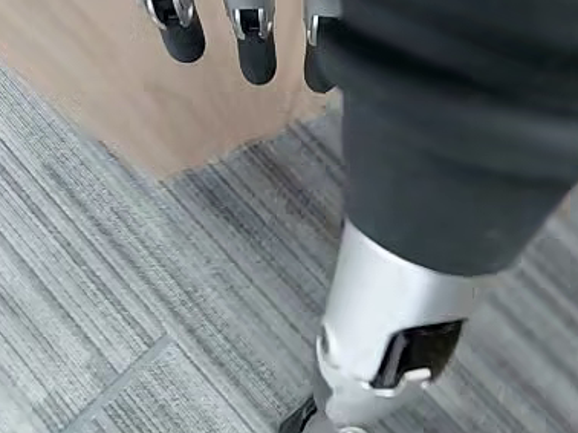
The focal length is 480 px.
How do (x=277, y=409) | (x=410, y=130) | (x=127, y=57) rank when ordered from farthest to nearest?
1. (x=277, y=409)
2. (x=127, y=57)
3. (x=410, y=130)

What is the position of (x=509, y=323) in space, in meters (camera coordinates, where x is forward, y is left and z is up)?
(0.546, -0.248, -0.119)

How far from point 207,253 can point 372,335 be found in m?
0.450

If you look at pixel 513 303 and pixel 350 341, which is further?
pixel 513 303

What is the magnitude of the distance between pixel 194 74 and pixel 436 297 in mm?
300

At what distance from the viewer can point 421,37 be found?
0.203 feet

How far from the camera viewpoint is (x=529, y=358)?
540mm

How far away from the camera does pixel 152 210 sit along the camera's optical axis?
57.4 cm

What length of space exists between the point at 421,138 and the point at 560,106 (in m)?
0.018

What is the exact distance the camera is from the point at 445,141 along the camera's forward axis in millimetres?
70

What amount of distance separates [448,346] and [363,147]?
0.281 ft

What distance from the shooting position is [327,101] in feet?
1.886

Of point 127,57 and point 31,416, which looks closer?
point 127,57

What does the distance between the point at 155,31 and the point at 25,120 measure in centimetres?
39.0

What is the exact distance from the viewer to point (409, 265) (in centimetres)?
10.5

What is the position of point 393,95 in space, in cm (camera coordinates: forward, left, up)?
(6.9, -1.5, 1.8)

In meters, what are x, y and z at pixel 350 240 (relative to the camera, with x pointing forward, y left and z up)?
(0.109, -0.014, -0.005)

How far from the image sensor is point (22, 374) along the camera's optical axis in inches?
21.62

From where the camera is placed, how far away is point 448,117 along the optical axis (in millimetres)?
67

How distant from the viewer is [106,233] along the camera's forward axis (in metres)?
0.571

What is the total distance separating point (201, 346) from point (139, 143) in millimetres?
243

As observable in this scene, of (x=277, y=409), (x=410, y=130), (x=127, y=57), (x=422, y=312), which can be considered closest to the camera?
(x=410, y=130)

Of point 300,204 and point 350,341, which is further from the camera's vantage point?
point 300,204
